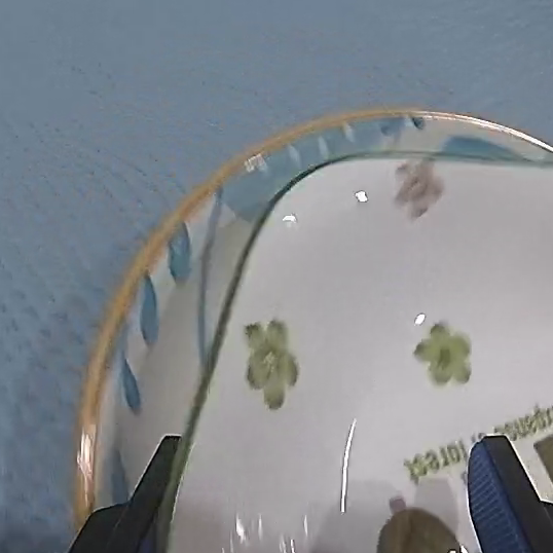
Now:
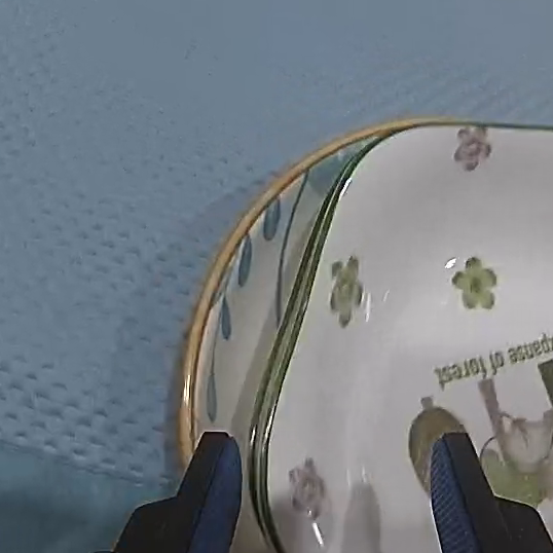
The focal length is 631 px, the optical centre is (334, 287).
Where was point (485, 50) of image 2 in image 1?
[435, 39]
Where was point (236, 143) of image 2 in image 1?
[145, 171]
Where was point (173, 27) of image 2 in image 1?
[68, 46]
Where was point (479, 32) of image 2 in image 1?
[426, 20]
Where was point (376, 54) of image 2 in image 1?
[308, 54]
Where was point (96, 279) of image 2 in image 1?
out of view
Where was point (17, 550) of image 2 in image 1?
out of view
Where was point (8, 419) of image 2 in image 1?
out of view
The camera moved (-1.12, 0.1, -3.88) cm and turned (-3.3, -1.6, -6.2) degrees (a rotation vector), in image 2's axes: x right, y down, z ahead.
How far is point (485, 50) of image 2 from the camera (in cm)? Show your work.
In image 1: (435, 39)
Lens distortion: too large to triangulate
Depth ≈ 26.7 cm
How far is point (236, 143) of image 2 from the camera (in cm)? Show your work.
In image 1: (145, 171)
Lens distortion: too large to triangulate
Depth ≈ 20.9 cm
